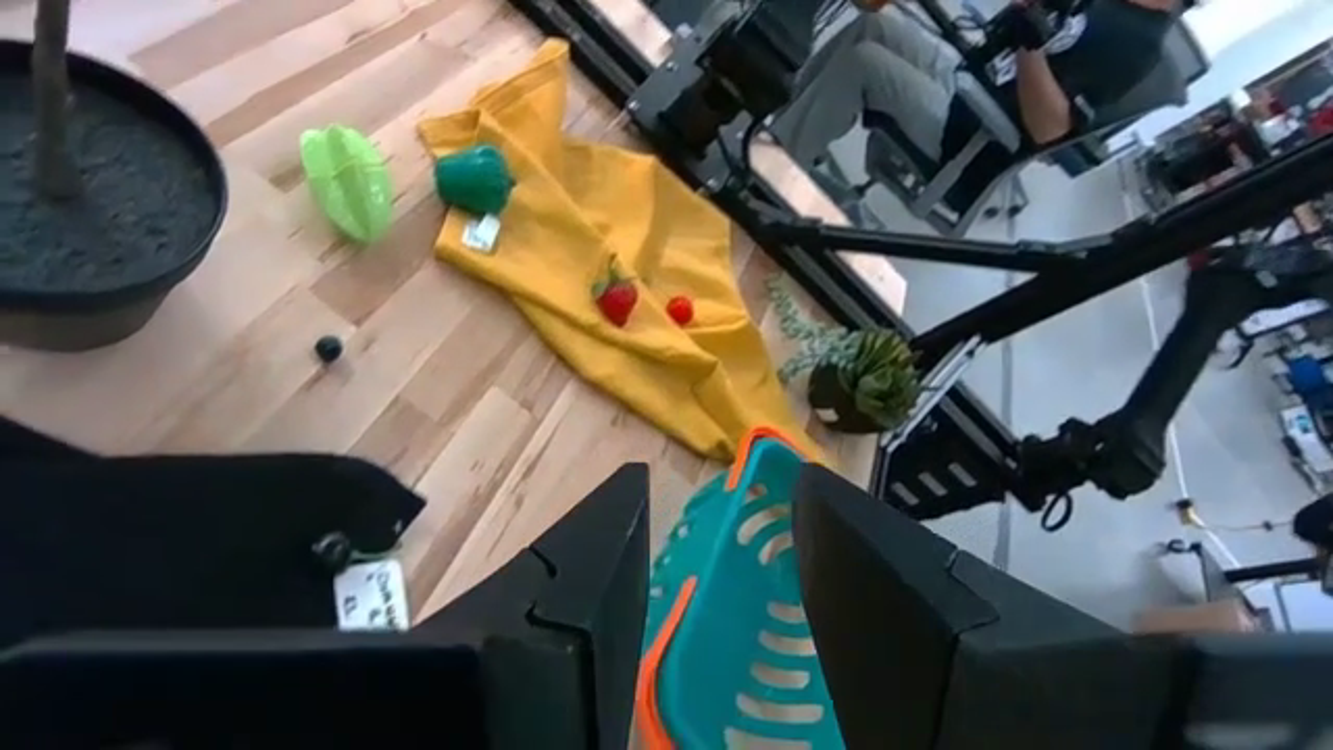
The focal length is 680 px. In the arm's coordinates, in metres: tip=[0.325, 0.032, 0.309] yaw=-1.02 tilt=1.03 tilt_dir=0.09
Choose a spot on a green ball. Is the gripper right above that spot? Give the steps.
Green ball: pixel (473, 178)
Where the gripper would land: (312, 680)
Offset right in the image: about 0.018 m
Offset up in the image: about 0.331 m
Image right, in the arm's axes = (cos(yaw), sin(yaw)) = (cos(-1.02), sin(-1.02)) = (0.523, -0.852)
Image up, in the arm's axes = (-sin(yaw), cos(yaw)) = (0.852, 0.523)
Move = offset right * image right + offset up * image up = 0.018 * (0.523, -0.852) + 0.331 * (0.852, 0.523) = (0.291, 0.158) m
Goal = tip + move = (0.325, 0.032) + (0.291, 0.158) = (0.616, 0.190) m
Distance to move = sqrt(0.291^2 + 0.158^2) = 0.331 m
Lined up (within 0.02 m)? 0.331 >= 0.02, so no
